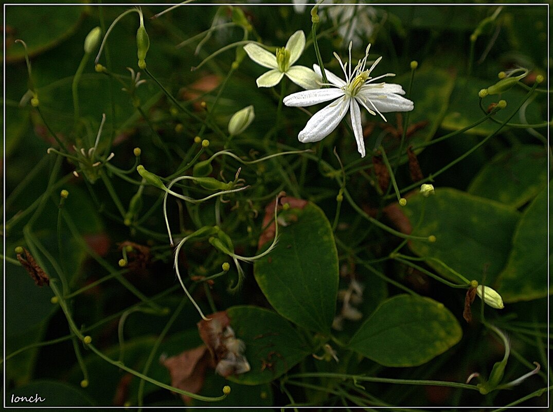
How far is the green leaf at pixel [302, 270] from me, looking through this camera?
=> 17.5 cm
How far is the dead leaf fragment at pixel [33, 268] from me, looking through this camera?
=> 17.6 cm
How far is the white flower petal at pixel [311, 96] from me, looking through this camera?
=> 16.1 cm
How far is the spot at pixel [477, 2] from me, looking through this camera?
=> 20.8 cm
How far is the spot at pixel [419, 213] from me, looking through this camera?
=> 18.7 cm
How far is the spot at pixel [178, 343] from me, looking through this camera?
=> 19.0 cm
